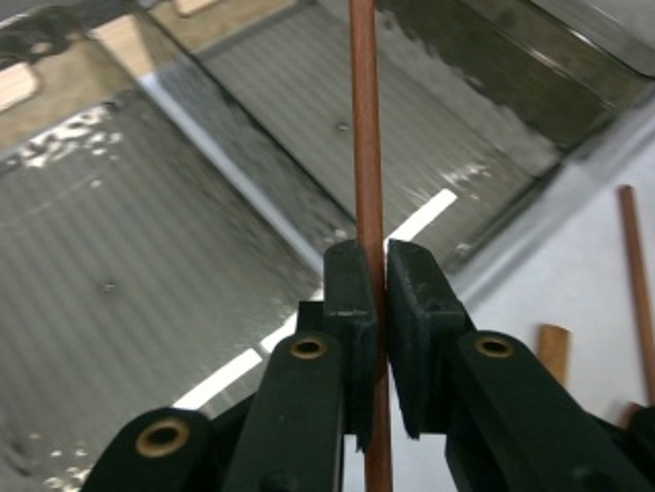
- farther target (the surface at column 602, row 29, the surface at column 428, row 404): the surface at column 602, row 29
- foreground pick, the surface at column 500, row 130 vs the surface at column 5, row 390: the surface at column 5, row 390
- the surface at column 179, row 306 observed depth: 25.4 cm
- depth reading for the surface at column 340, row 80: 33.6 cm
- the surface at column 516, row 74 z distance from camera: 26.2 cm
